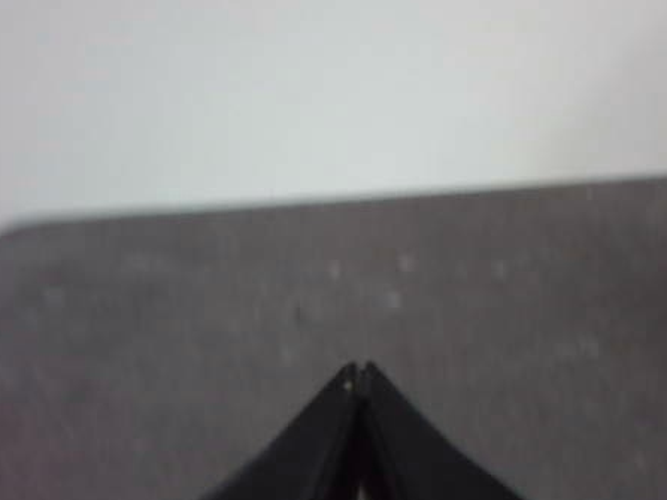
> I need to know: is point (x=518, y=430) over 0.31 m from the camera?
Yes
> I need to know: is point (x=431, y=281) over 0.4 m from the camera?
Yes
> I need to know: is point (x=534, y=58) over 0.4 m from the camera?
Yes
